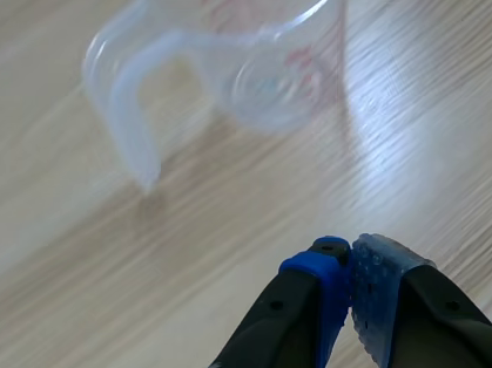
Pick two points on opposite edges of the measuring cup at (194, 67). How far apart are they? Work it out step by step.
Real size: about 16.3 cm
Endpoints: (83, 67), (341, 67)
Size in pixels = 341 - 83 = 258 px
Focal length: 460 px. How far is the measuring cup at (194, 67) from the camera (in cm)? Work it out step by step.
Depth = focal length * real size / size in pixels = 460 * 16.3 / 258 = 29.1 cm
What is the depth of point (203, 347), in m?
0.222
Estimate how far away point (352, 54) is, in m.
0.270
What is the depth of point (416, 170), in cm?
24.0
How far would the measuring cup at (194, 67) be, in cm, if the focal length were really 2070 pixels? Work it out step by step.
Depth = focal length * real size / size in pixels = 2070 * 16.3 / 258 = 130.8 cm
